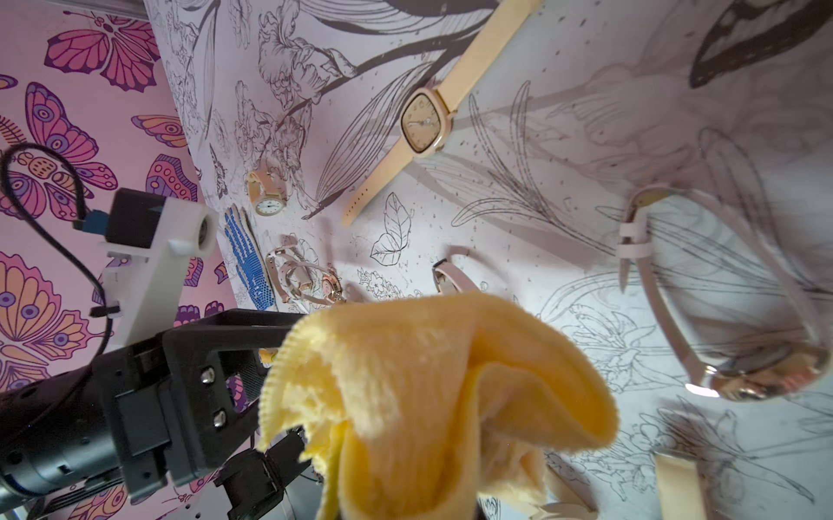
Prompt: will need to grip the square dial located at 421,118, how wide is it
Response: About 3 cm.

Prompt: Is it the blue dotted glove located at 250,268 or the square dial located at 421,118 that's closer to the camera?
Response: The square dial.

